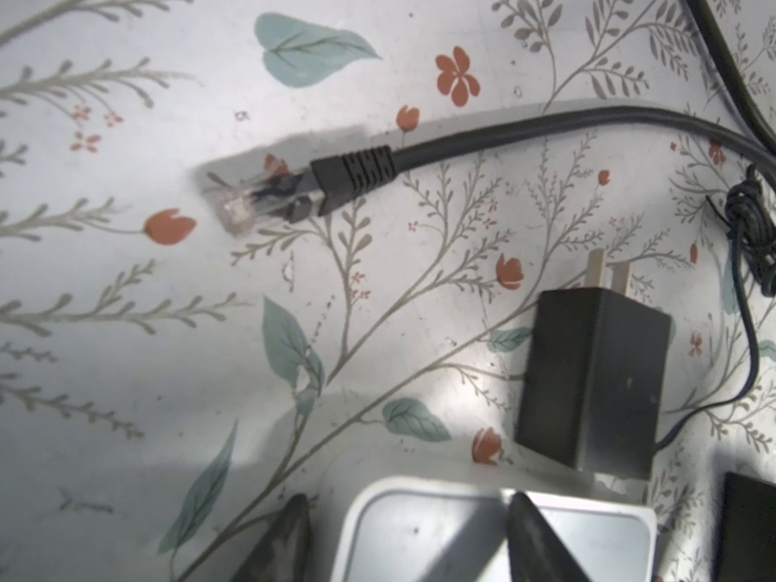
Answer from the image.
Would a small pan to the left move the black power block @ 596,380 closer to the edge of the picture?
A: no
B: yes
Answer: B
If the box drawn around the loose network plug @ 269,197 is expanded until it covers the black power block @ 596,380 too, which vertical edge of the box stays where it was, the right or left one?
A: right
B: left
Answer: B
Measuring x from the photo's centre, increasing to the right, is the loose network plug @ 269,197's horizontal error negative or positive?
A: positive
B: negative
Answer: B
